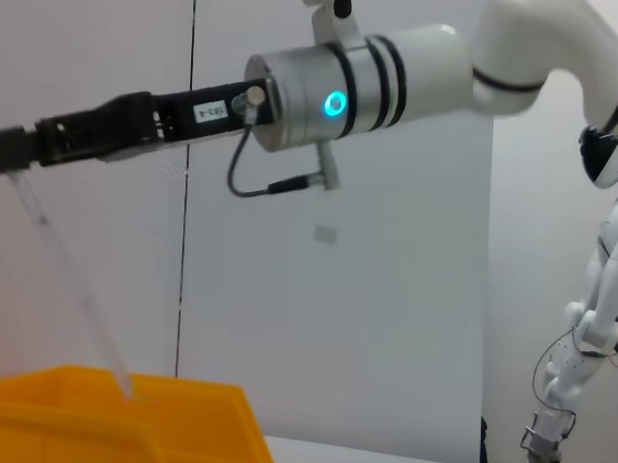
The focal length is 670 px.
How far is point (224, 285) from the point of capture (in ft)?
2.896

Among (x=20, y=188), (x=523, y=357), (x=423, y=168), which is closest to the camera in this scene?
(x=20, y=188)

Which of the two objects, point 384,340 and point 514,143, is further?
point 514,143

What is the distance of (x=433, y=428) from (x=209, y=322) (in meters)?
0.315

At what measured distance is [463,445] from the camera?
0.812 metres

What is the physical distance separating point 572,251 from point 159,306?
5.970 feet

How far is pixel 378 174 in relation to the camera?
848 mm

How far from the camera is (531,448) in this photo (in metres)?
1.903

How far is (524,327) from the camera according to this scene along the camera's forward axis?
2335 millimetres

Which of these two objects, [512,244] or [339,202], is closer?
[339,202]

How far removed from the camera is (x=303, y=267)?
86.4cm

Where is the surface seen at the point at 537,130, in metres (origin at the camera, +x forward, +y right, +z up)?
(2.360, 0.788, 0.351)

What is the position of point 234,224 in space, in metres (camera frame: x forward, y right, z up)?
(0.882, -0.099, 0.009)

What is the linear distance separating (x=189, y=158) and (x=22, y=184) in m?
0.312

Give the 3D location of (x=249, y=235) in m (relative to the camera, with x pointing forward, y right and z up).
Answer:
(0.878, -0.078, -0.005)

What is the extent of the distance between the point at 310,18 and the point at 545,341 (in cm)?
177.9

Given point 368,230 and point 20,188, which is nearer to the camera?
point 20,188

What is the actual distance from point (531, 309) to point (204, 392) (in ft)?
6.453

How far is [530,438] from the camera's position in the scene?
191.7 centimetres

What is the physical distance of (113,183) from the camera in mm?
740

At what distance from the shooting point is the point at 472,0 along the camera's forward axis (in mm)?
831

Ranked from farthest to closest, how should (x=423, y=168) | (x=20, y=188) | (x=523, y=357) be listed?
(x=523, y=357)
(x=423, y=168)
(x=20, y=188)

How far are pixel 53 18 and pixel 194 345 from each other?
0.445m
